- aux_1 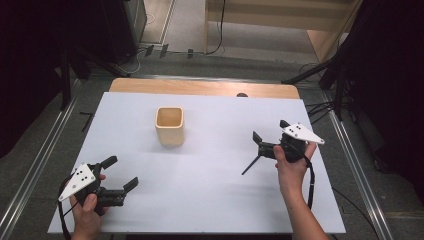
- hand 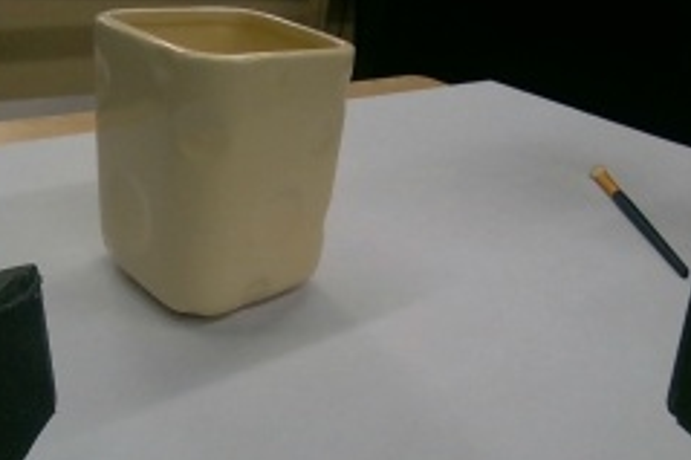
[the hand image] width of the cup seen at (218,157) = 0.10 m
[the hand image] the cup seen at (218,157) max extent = 0.14 m
